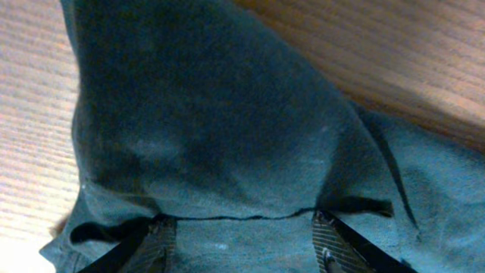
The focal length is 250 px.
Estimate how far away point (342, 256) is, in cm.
7.1
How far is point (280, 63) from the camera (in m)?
0.075
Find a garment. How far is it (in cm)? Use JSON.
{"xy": [221, 139], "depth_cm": 8.3}
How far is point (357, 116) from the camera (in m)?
0.084
